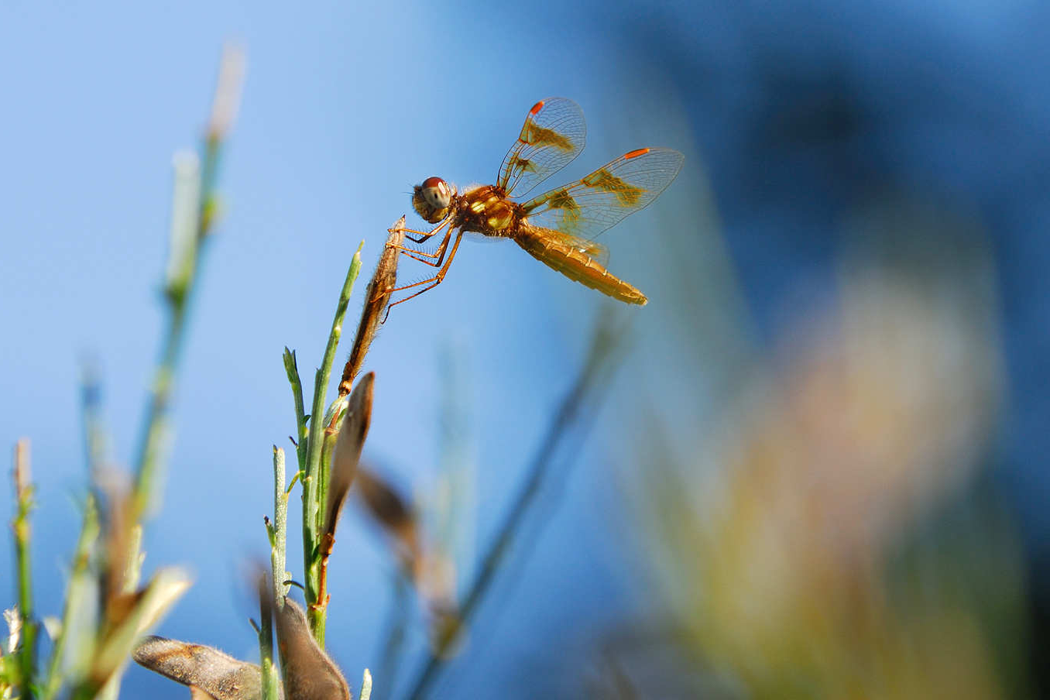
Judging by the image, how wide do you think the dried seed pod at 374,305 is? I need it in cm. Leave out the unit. 0.2
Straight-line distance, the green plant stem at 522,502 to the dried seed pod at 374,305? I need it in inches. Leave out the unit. 1.1
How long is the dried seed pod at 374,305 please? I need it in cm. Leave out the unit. 1.8
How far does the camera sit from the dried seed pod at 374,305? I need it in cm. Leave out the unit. 10.8
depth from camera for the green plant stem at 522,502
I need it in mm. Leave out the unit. 119
